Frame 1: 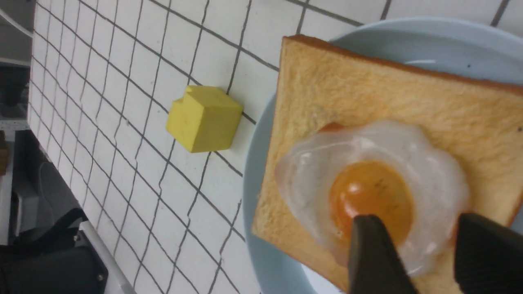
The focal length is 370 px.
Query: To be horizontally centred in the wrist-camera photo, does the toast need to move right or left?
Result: left
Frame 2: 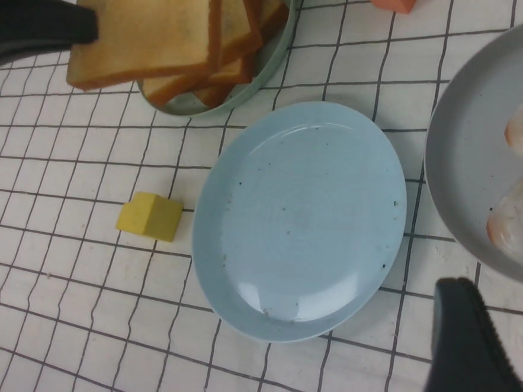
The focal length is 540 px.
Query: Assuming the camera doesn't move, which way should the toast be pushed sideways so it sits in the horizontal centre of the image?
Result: right
